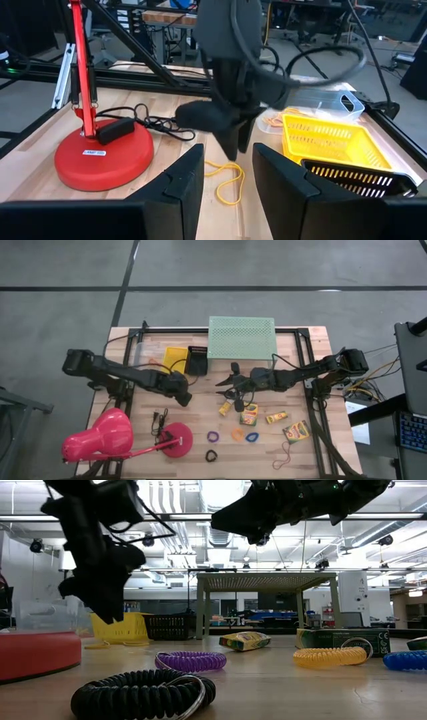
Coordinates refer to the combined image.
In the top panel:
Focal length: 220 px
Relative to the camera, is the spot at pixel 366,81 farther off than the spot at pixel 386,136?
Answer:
yes
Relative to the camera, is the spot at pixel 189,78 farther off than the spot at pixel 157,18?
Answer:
no
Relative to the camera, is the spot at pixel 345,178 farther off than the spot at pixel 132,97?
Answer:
no
